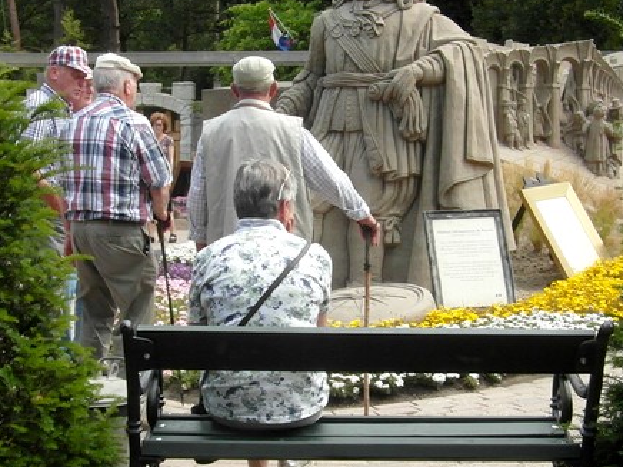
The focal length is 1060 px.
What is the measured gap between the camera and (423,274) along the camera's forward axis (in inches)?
341

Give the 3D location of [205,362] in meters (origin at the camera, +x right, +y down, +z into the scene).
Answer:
(-0.33, 0.40, 3.30)

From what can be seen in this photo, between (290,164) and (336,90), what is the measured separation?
119 inches

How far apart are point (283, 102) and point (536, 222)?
2.81 metres

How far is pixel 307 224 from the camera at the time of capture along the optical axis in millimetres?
6345

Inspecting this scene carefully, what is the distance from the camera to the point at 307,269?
3721mm

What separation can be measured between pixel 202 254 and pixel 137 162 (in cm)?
174

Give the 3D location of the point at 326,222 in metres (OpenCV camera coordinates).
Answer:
(0.12, -0.09, 8.82)

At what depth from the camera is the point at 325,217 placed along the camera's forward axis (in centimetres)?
882

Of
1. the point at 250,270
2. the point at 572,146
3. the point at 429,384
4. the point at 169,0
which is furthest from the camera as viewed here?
the point at 169,0

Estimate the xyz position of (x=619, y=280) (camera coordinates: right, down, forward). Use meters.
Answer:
(2.44, 0.37, 8.48)

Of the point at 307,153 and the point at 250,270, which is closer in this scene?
the point at 250,270

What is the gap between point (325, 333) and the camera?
10.6 ft

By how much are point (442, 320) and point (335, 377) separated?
1715mm

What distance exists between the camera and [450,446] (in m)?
3.34

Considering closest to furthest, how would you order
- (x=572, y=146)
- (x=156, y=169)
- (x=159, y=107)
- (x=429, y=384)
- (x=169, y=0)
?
(x=156, y=169) → (x=429, y=384) → (x=572, y=146) → (x=159, y=107) → (x=169, y=0)

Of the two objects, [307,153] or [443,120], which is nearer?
[307,153]

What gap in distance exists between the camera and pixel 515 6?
2837 centimetres

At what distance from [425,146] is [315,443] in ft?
18.4

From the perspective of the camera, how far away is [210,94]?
18371mm

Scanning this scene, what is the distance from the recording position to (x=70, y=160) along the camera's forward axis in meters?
5.36

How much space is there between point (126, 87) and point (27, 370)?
114 inches

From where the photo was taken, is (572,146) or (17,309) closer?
(17,309)
